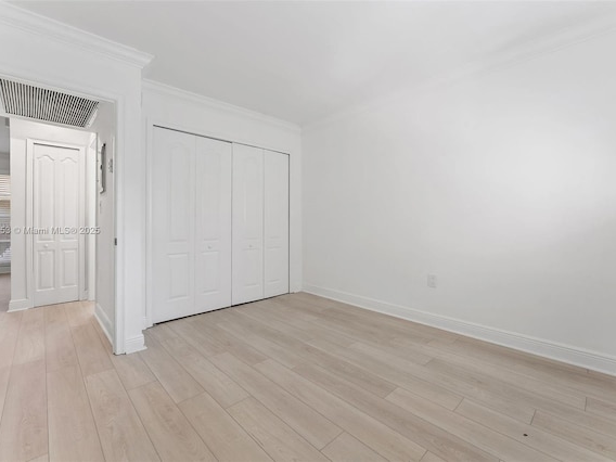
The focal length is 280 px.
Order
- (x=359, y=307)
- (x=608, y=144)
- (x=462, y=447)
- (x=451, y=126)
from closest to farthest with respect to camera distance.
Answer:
(x=462, y=447) → (x=608, y=144) → (x=451, y=126) → (x=359, y=307)

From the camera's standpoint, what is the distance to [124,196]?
2.43m

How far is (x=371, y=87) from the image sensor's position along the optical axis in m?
3.16

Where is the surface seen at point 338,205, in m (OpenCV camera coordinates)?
(0.44, -0.36, 4.00)

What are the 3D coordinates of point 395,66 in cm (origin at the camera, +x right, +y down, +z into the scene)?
(84, -158, 273)

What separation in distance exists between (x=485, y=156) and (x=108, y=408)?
3483mm

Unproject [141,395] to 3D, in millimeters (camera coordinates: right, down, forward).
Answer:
(-1070, 1057, 1828)

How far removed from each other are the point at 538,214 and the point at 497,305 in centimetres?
88

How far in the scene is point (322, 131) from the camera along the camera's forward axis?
165 inches

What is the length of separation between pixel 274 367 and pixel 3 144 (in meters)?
7.48

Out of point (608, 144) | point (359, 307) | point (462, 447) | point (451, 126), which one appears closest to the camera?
point (462, 447)

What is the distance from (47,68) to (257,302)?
3111 millimetres

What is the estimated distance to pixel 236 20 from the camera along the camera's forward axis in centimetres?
210

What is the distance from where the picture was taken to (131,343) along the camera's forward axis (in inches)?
95.8

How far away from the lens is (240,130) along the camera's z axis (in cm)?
376

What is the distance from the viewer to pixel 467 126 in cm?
277

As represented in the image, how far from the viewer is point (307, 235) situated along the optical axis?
14.7 feet

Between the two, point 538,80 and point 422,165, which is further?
point 422,165

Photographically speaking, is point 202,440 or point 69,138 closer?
point 202,440

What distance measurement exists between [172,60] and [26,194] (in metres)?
2.87

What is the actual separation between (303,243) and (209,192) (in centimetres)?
169

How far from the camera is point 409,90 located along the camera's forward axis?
3.15 meters

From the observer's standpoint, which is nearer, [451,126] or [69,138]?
[451,126]
